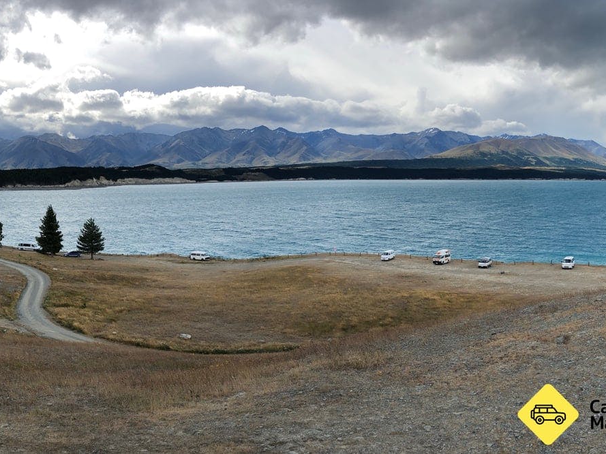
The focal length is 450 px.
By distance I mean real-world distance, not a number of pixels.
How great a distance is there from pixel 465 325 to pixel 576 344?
10.6 metres

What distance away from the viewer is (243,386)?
2309 centimetres

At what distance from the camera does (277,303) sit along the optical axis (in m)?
51.2

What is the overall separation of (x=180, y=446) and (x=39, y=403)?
8.71 meters

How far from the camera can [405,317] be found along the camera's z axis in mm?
46292

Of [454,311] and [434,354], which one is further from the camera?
[454,311]

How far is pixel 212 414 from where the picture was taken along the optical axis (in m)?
19.3

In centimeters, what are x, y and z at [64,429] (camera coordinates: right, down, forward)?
(-927, 789, 1780)

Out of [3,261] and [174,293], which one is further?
[3,261]

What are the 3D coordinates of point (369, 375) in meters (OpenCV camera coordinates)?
(3.42, 7.68, 23.08)

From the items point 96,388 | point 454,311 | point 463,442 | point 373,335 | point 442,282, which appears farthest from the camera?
point 442,282

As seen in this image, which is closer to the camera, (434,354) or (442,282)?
(434,354)

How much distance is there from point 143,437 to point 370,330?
95.2ft

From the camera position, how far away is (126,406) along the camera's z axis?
2068cm

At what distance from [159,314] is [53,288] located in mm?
14610

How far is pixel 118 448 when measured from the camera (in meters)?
16.0

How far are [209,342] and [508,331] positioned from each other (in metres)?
24.0

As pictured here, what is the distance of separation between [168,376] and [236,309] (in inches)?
884

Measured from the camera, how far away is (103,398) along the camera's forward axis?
2165 centimetres

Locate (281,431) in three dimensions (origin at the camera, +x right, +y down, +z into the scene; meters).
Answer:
(-0.81, 7.66, 16.84)

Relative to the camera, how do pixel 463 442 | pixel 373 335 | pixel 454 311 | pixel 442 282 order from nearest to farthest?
pixel 463 442 → pixel 373 335 → pixel 454 311 → pixel 442 282

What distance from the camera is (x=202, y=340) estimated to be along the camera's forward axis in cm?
3934

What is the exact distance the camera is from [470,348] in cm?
2587
